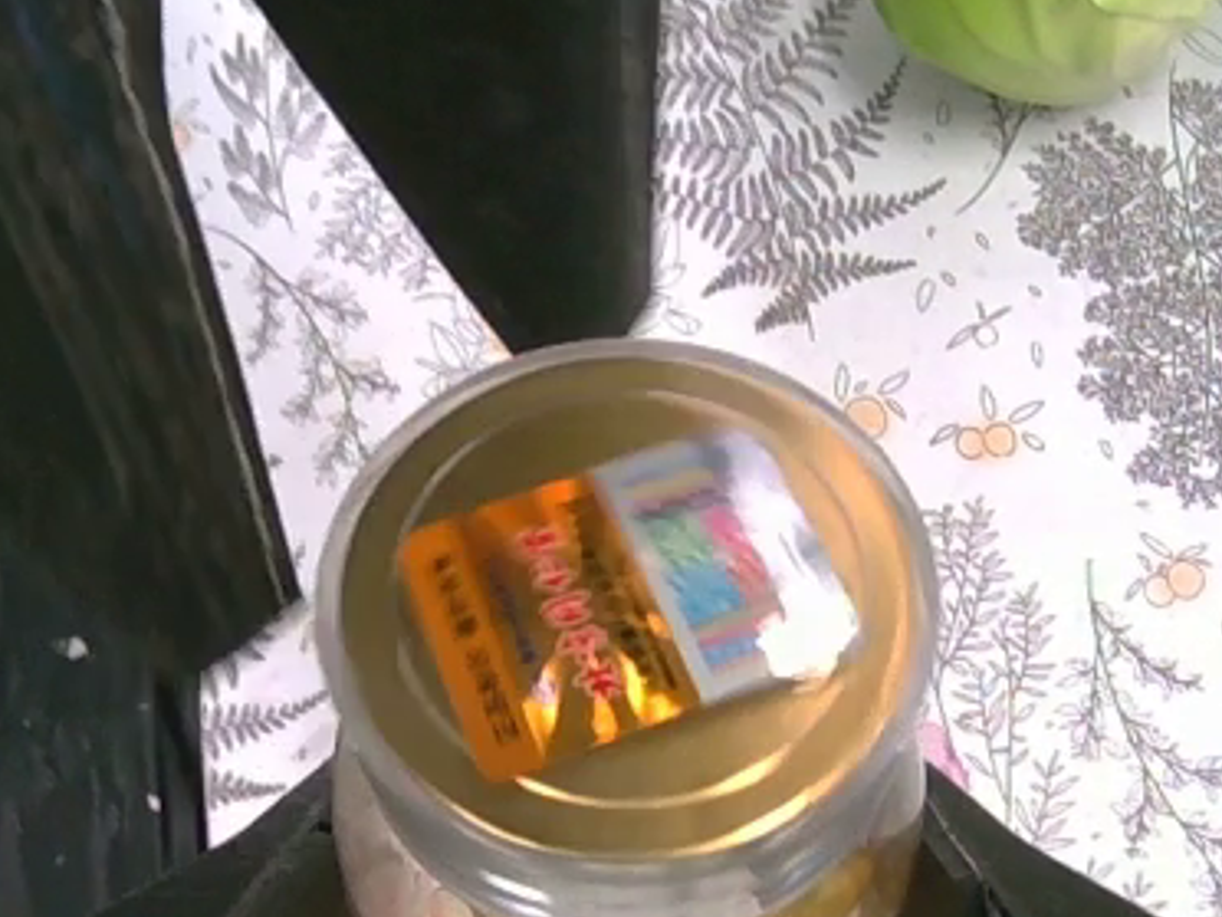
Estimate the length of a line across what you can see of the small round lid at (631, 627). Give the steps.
Physical span ≈ 3.8 cm
Edge pixels: (325, 658), (933, 597)
Apparent span = sqrt((933 - 325)^2 + (658 - 597)^2) = 611 px
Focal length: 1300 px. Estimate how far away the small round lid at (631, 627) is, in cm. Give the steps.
Distance = focal length * physical span / apparent span = 1300 * 3.8 / 611 = 8.1 cm
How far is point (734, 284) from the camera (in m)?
0.374
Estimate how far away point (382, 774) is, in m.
0.077
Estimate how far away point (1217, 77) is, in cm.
37.4
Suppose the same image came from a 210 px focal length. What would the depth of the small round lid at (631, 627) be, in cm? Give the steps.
Distance = focal length * physical span / apparent span = 210 * 3.8 / 611 = 1.3 cm
